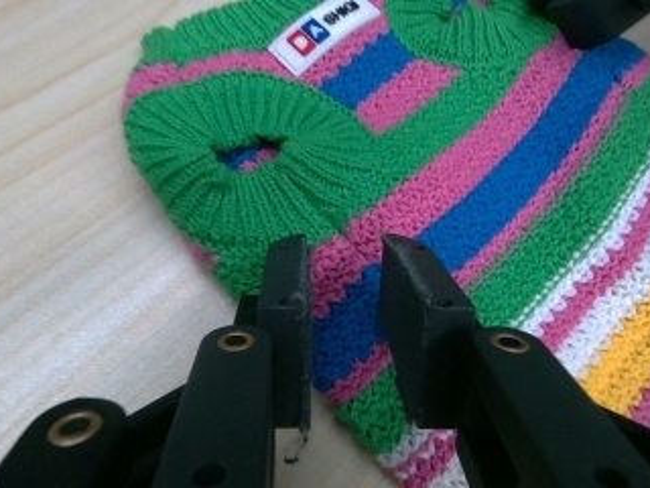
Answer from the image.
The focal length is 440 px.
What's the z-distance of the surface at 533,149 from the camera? 4.9 in
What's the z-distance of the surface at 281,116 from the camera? 4.6 in
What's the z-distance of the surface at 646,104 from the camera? 5.4 in
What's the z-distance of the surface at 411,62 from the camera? 5.5 in
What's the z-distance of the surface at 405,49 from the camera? 5.6 in
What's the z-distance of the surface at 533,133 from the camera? 5.1 in
